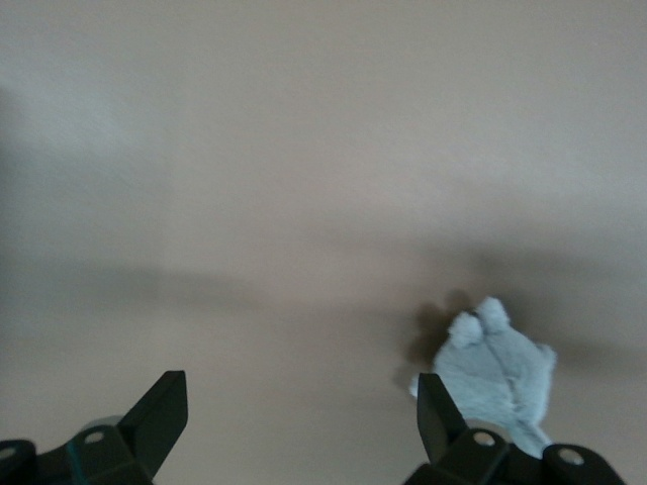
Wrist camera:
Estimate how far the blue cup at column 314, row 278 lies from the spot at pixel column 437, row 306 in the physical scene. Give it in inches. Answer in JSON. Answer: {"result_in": null}
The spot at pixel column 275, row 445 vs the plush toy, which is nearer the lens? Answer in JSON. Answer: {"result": "plush toy"}
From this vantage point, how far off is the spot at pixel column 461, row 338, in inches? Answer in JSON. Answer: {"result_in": 12.0}
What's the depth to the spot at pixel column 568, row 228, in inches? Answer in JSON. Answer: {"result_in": 13.1}
